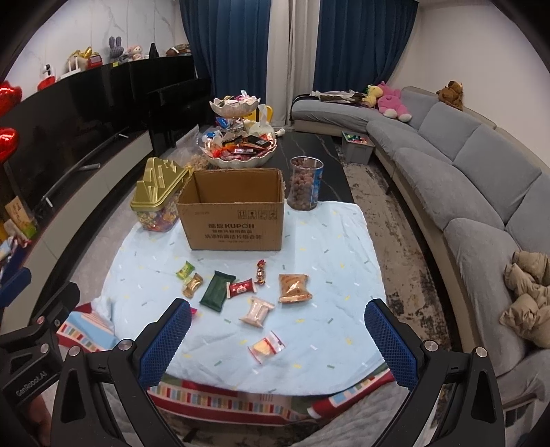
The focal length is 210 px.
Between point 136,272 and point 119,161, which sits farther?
point 119,161

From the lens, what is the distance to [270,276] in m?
0.477

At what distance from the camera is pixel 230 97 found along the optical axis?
69.0 centimetres

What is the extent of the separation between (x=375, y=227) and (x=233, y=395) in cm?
114.7

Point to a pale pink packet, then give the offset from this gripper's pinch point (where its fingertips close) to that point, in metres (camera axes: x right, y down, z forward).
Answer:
(257, 311), offset (-0.042, 0.108, 0.261)

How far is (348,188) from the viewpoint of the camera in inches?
29.68

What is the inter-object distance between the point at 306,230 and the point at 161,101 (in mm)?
1718

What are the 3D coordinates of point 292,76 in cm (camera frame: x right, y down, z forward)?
(16.6, -196.4, 204.8)

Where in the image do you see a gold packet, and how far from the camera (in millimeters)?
[193, 285], 442 millimeters

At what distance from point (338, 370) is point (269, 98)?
2.804m

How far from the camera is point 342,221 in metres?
0.608

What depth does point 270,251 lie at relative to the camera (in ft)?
1.733

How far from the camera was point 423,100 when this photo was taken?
1.537 metres

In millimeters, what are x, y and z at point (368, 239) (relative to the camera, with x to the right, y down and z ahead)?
(255, 7, 566)

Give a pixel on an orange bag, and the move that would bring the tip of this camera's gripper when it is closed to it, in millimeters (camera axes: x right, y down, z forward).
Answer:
(294, 288), offset (31, 67, 287)

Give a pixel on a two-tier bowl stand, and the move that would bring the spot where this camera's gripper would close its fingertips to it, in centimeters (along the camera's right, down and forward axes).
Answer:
(237, 144), offset (-15.5, -38.5, 61.1)

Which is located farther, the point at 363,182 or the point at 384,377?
the point at 363,182

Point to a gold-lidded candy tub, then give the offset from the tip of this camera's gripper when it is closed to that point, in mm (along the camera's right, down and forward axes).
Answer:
[156, 203], offset (-326, -127, 367)

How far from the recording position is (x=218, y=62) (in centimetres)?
191.7

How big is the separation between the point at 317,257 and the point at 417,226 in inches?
42.91

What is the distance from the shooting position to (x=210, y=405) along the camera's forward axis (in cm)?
36.4

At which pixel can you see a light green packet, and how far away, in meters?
[186, 270], 0.463 meters

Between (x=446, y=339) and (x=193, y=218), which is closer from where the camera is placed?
(x=193, y=218)
